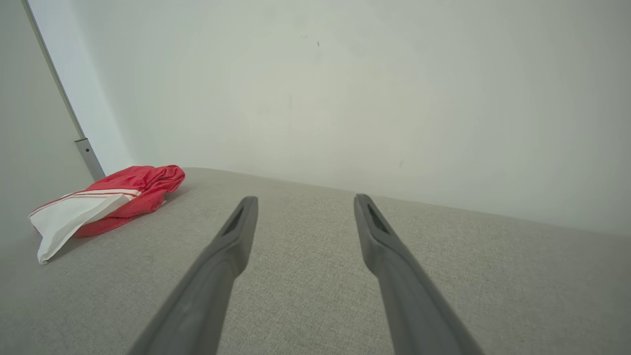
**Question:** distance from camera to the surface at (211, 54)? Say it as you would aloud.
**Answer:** Six hundred twenty-five millimetres

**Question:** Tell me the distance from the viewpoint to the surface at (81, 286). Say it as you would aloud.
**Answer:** Two hundred forty-eight millimetres

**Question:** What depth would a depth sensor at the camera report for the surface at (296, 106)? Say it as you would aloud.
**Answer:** Five hundred seventy-one millimetres

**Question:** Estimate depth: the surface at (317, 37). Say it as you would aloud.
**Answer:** Four hundred eighty-seven millimetres

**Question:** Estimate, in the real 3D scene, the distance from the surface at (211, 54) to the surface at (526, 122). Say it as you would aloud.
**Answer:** Seven hundred two millimetres

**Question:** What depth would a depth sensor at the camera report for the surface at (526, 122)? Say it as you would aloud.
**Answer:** Three hundred ninety-one millimetres

